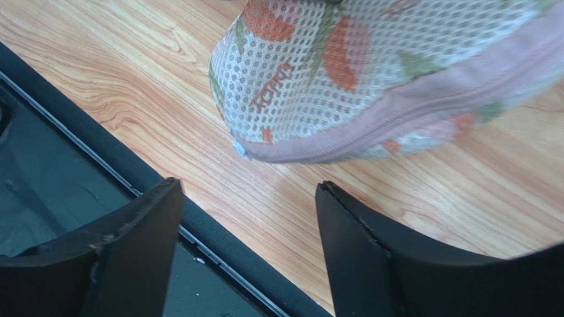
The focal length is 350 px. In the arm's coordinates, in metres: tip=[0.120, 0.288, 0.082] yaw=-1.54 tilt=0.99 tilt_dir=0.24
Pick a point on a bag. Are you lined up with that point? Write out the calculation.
Bag: pixel (365, 77)
Going straight down, the gripper lands at: (286, 186)
Offset right in the picture ≈ 0.049 m
Offset up in the picture ≈ 0.040 m
Picture right, in the arm's axes = (cos(yaw), sin(yaw)) = (cos(-1.54), sin(-1.54)) = (0.031, -1.000)
Picture up, in the arm's axes = (-sin(yaw), cos(yaw)) = (1.000, 0.031)
Move = offset right * picture right + offset up * picture up = 0.049 * (0.031, -1.000) + 0.040 * (1.000, 0.031) = (0.042, -0.048) m
Target = tip + move = (0.120, 0.288) + (0.042, -0.048) = (0.162, 0.240) m
Length of the move = sqrt(0.042^2 + (-0.048)^2) = 0.064 m
Lined up (within 0.02 m)? 0.064 >= 0.02, so no
